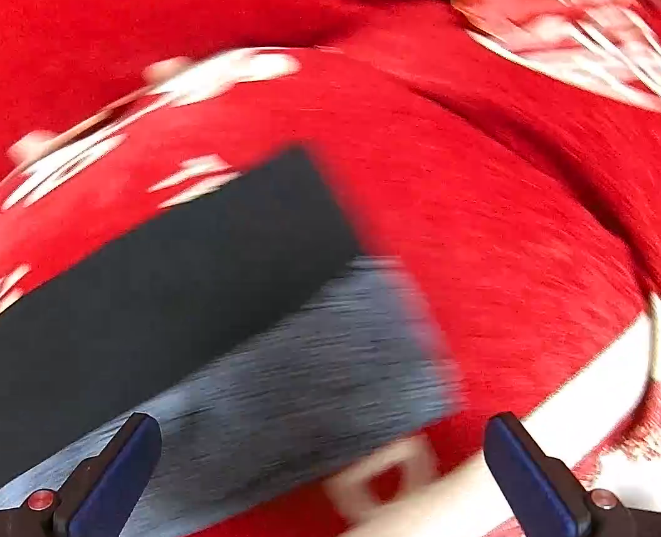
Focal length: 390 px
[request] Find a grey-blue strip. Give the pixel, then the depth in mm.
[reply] 305,374, 163 millimeters
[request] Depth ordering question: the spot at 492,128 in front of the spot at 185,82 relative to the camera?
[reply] Yep.
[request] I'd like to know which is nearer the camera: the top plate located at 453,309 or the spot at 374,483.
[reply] I don't see the top plate anywhere in the frame.
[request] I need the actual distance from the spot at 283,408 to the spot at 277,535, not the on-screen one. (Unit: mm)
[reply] 57 millimeters.
